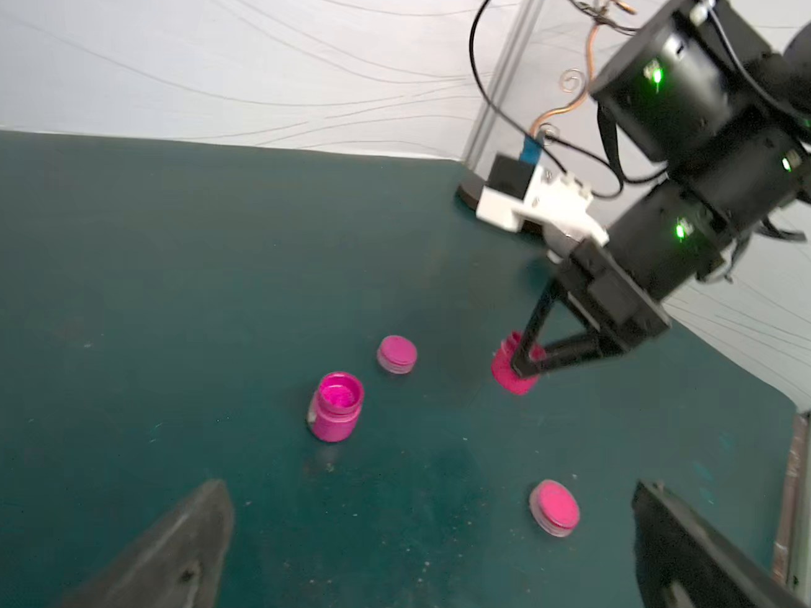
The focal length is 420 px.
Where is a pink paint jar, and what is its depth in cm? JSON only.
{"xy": [336, 406], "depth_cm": 28.2}
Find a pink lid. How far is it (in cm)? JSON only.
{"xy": [559, 507], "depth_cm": 29.6}
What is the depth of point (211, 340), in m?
0.311
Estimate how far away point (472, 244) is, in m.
0.611
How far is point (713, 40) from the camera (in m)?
0.202
